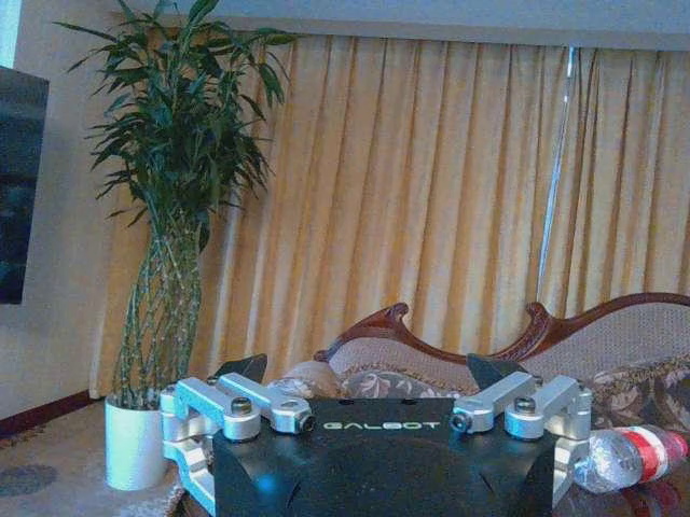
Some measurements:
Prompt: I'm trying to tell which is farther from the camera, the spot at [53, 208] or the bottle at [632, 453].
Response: spot at [53, 208]

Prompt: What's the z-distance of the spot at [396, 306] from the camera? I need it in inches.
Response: 72.5

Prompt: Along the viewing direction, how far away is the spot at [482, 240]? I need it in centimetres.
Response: 230.3

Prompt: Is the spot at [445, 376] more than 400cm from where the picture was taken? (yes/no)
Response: no

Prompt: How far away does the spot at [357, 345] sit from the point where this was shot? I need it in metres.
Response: 1.810

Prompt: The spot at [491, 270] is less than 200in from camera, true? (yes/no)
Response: yes

